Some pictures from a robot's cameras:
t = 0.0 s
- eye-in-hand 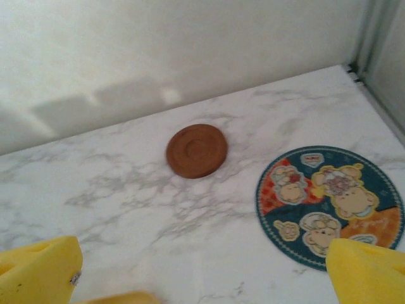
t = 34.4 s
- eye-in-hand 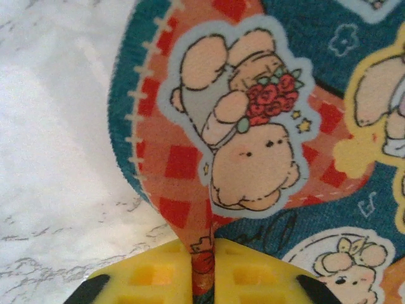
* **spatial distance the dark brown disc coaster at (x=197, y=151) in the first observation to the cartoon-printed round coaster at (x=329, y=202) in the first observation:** 0.217 m.
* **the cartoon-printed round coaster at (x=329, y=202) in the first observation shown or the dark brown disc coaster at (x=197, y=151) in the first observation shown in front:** The cartoon-printed round coaster.
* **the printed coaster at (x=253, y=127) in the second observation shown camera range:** 0.075 m.
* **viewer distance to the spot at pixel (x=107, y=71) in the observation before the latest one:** 0.450 m.
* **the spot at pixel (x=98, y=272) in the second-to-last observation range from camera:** 0.357 m.
